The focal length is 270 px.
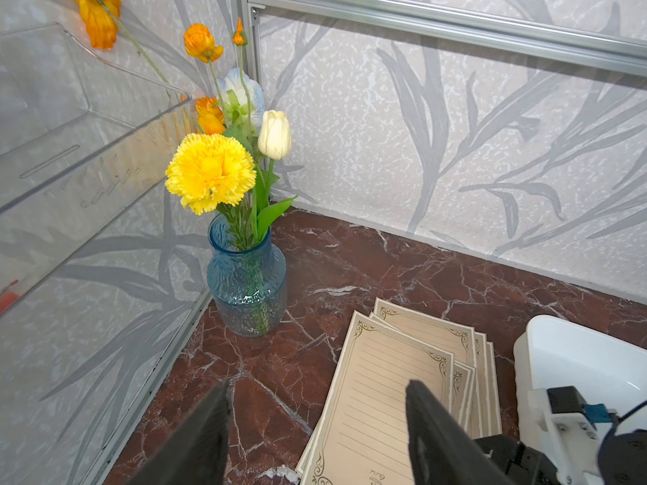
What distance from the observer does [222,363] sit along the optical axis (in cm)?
43.9

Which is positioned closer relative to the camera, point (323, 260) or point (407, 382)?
point (407, 382)

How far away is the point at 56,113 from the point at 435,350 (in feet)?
1.90

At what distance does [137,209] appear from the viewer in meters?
0.36

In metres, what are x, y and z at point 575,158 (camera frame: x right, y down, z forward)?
(0.443, -0.139, 0.484)

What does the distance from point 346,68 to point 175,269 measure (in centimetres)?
44.3

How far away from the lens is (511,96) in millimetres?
446

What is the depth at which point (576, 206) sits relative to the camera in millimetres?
541

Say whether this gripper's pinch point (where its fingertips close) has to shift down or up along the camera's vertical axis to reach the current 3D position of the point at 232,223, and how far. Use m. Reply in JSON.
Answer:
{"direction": "up", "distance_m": 0.069}

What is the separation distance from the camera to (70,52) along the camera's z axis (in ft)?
0.77

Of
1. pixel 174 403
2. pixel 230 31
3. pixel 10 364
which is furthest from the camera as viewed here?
pixel 230 31

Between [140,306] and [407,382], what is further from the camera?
[407,382]

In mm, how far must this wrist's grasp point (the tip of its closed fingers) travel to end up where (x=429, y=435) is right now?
37

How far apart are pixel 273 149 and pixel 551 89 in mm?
452

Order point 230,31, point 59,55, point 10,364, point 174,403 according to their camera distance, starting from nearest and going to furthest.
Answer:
point 59,55 → point 10,364 → point 174,403 → point 230,31

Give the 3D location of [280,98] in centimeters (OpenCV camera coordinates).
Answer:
(-8.7, -27.0, 54.0)

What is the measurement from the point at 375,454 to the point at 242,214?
359mm

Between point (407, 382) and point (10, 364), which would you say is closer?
point (10, 364)

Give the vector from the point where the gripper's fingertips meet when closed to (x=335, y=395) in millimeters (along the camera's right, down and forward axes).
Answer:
(20, 172, 326)

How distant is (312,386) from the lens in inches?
16.97

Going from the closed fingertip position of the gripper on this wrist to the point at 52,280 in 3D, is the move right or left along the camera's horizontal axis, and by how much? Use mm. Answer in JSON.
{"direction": "left", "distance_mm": 279}

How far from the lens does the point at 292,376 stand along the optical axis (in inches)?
17.15

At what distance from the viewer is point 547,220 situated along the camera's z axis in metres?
0.57

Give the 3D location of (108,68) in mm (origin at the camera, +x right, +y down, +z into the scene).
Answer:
(-217, -165, 269)

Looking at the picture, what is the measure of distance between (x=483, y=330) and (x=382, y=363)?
0.21 meters

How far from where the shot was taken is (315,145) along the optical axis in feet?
1.94

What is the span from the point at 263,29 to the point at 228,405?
547mm
